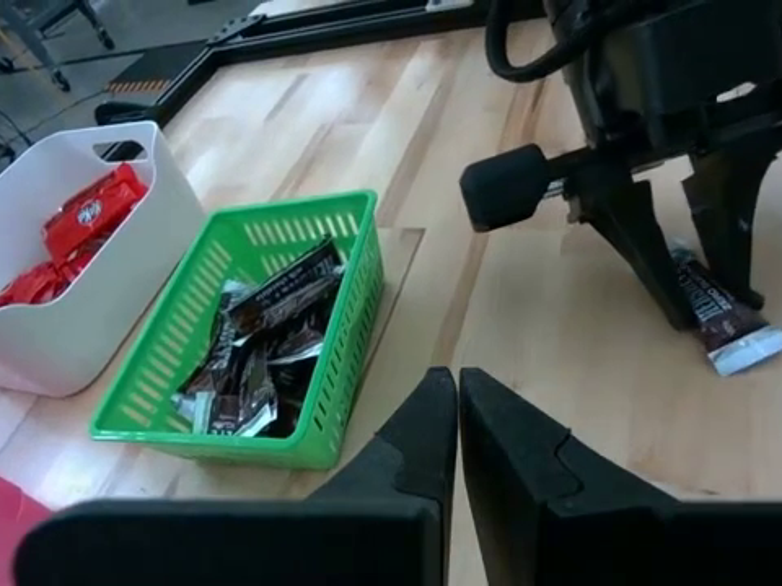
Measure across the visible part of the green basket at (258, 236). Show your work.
Physical size ≈ 11.4 cm
Opposite edges: (160, 298), (365, 346)
Apparent size = √((365 − 160)² + (346 − 298)²) = 211 px
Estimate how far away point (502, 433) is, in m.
0.076
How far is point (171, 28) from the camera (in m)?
3.773
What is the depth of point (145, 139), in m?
0.398
